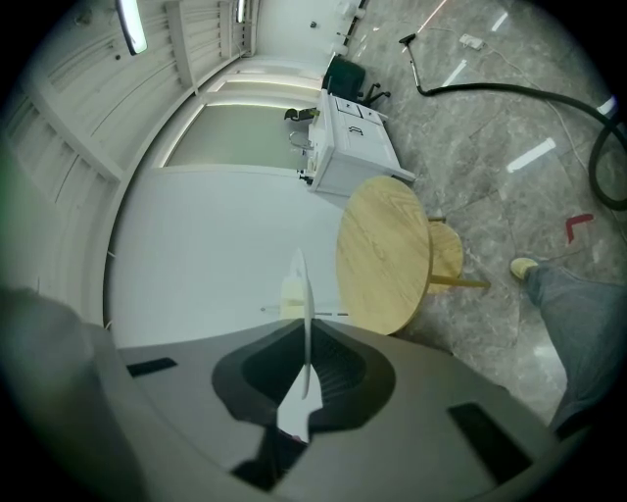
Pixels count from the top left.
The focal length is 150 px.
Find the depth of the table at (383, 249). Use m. 0.399 metres
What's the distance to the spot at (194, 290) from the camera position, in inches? 32.6 inches
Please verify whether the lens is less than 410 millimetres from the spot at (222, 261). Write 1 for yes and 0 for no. 0
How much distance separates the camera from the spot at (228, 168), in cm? 106.0 centimetres
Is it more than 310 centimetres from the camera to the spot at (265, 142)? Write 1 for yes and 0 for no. 0
